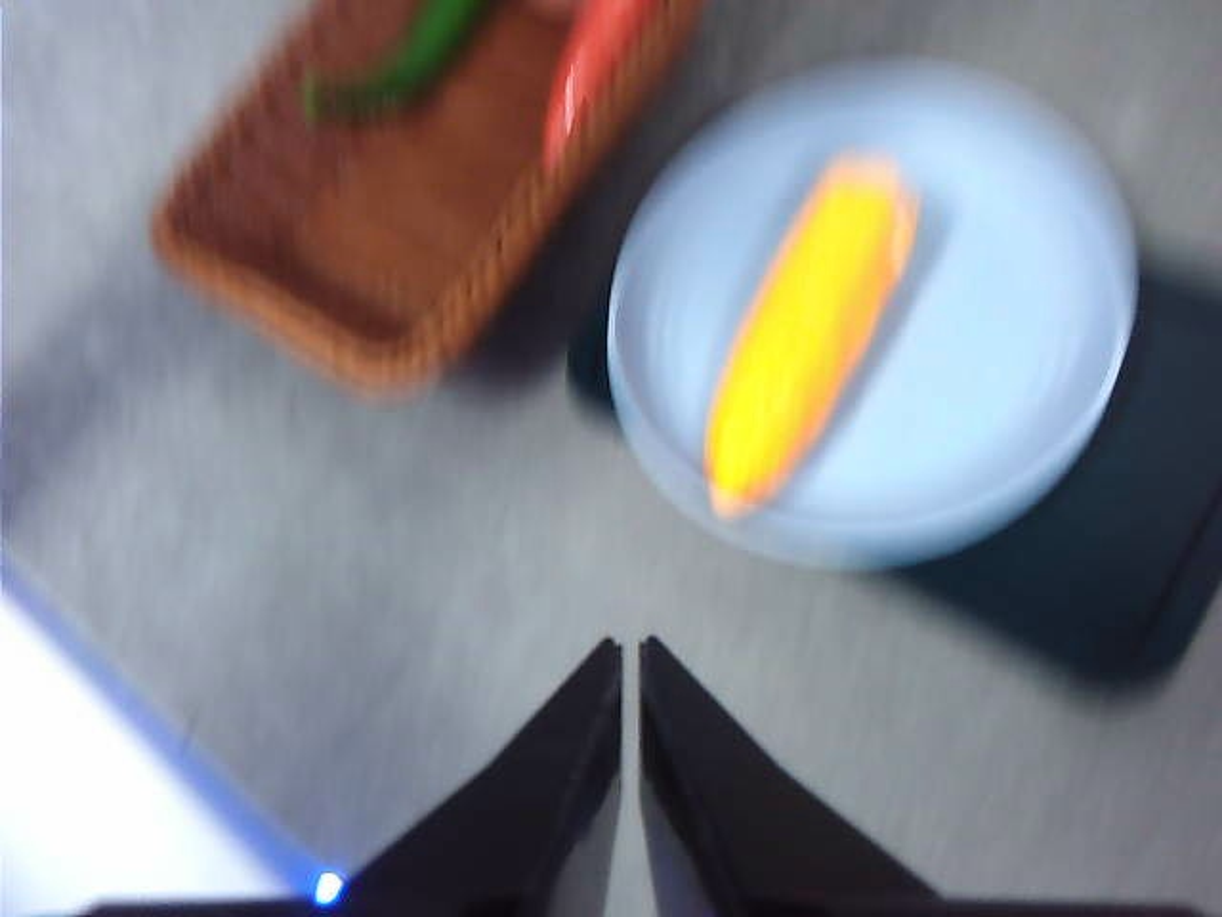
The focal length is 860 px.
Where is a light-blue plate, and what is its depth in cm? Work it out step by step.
Position in the image: (974, 402)
Endpoints: (611, 314), (1133, 314)
Span in pixels = 1133 - 611 = 522 px
Actual span ≈ 19.9 cm
Distance from the camera = focal length × actual span / span in pixels = 860 × 19.9 / 522 = 32.8 cm
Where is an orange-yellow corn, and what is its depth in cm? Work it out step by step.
Position in the image: (837, 268)
Endpoints: (750, 312), (858, 363)
Span in pixels = √((858 - 750)² + (363 - 312)²) = 119 px
Actual span ≈ 4.8 cm
Distance from the camera = focal length × actual span / span in pixels = 860 × 4.8 / 119 = 34.7 cm
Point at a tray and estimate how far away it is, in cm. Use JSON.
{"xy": [367, 243], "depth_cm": 45.3}
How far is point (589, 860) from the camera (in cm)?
8.9
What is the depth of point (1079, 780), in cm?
29.4
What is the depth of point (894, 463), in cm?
34.4
